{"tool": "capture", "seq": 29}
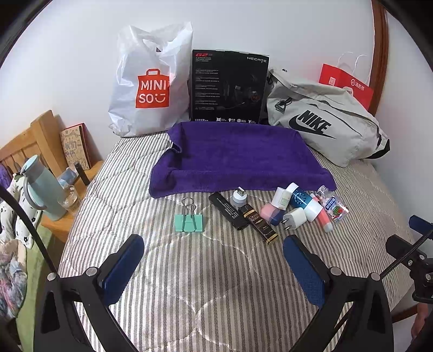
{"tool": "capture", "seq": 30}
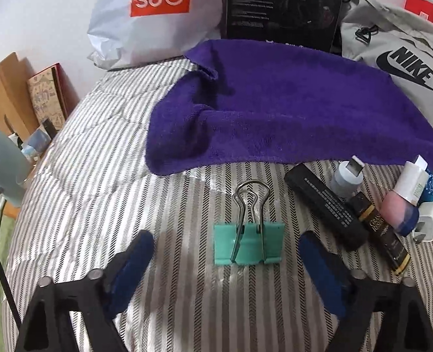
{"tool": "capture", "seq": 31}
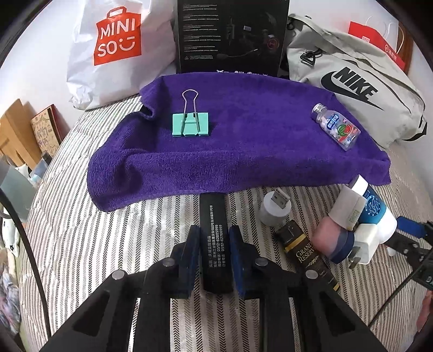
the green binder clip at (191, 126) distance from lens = 18 cm.
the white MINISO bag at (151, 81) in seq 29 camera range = 32 cm.
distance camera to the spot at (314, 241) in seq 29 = 23 cm.
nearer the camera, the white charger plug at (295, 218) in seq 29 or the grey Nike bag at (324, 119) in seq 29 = The white charger plug.
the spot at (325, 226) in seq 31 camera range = 11 cm.
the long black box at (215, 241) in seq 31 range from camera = 11 cm.
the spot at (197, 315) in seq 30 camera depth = 10 cm.
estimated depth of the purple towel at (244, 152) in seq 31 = 12 cm.
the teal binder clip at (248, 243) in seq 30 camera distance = 11 cm.
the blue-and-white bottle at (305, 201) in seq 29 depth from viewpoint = 25 cm.
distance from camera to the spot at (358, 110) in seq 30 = 20 cm.
